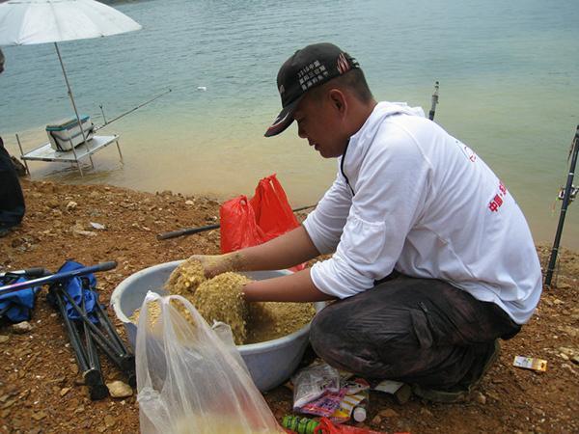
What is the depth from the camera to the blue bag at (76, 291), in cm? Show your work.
Opposite edges: (68, 259), (80, 321)
Actual size across the view ≈ 30.7 cm
Size in pixels = sqrt((80 - 68)^2 + (321 - 259)^2) = 63 px
Focal length ≈ 510 px
Distance = focal length * actual size / size in pixels = 510 * 30.7 / 63 = 248.5 cm
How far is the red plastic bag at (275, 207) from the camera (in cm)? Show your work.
Opposite edges: (258, 181), (284, 233)
Actual size across the view ≈ 33.6 cm
Size in pixels = sqrt((284 - 258)^2 + (233 - 181)^2) = 58 px
Distance = focal length * actual size / size in pixels = 510 * 33.6 / 58 = 295.4 cm
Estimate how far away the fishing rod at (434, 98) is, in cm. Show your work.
Opposite edges: (438, 81), (431, 120)
Actual size across the view ≈ 25.6 cm
Size in pixels = sqrt((438 - 431)^2 + (120 - 81)^2) = 40 px
Distance = focal length * actual size / size in pixels = 510 * 25.6 / 40 = 326.4 cm
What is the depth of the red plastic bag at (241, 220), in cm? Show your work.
Opposite edges: (241, 195), (241, 249)
Actual size across the view ≈ 30.3 cm
Size in pixels = 249 - 195 = 54 px
Distance = focal length * actual size / size in pixels = 510 * 30.3 / 54 = 286.2 cm
